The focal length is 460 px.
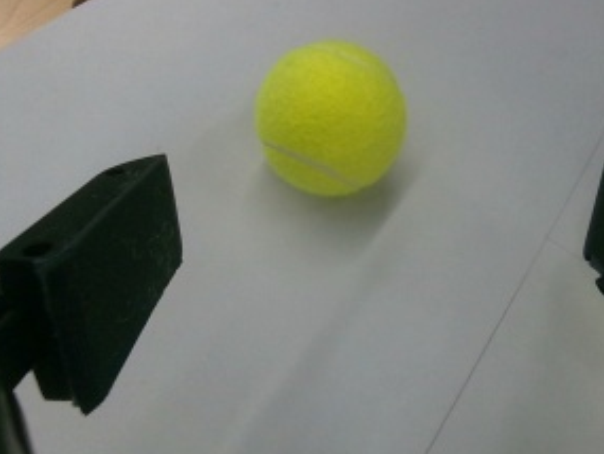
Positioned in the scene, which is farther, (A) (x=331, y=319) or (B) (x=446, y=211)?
(B) (x=446, y=211)

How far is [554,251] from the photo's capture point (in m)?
0.21

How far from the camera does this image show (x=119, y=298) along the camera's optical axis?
78mm

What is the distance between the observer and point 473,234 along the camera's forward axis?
0.21 meters

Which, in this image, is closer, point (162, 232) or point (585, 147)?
point (162, 232)

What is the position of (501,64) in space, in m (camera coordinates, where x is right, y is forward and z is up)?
(0.123, 0.269, 0.100)

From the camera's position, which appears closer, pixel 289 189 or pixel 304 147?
pixel 304 147

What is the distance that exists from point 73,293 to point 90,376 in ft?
0.04

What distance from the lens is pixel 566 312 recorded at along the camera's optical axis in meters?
0.19

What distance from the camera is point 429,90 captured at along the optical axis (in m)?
0.26

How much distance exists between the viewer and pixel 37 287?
0.215ft

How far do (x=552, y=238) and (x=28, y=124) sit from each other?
267 millimetres

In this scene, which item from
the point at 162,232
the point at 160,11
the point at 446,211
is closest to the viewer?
the point at 162,232

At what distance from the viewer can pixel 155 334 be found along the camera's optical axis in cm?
19.2

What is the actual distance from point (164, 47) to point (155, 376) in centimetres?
18.7

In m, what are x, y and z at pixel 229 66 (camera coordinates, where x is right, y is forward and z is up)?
(-0.040, 0.267, 0.092)

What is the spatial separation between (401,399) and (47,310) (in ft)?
0.47

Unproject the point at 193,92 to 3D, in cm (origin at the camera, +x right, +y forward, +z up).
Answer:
(-5.8, 25.7, 7.4)

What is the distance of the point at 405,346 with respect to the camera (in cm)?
18.7

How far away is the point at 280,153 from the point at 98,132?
0.11 meters

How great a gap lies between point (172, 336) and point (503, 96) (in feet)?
0.71

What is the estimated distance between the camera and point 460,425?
6.77 inches

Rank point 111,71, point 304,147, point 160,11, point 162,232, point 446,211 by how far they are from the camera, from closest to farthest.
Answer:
point 162,232, point 304,147, point 446,211, point 111,71, point 160,11
